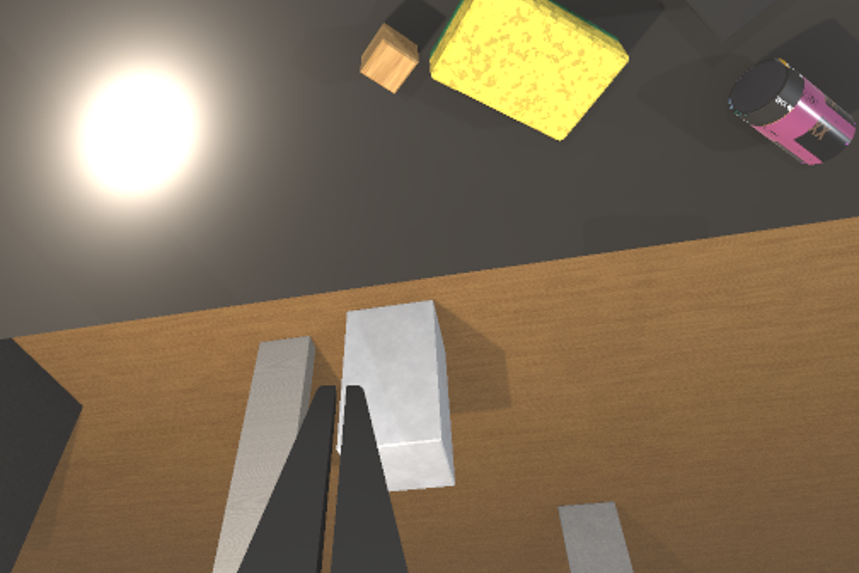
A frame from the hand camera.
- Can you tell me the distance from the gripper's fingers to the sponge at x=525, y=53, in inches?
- 8.5 inches
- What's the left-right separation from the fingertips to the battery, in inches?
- 8.7 inches right
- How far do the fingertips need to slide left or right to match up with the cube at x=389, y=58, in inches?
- 0.4 inches right
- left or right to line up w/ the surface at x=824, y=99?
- right
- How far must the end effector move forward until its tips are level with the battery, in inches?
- 7.7 inches
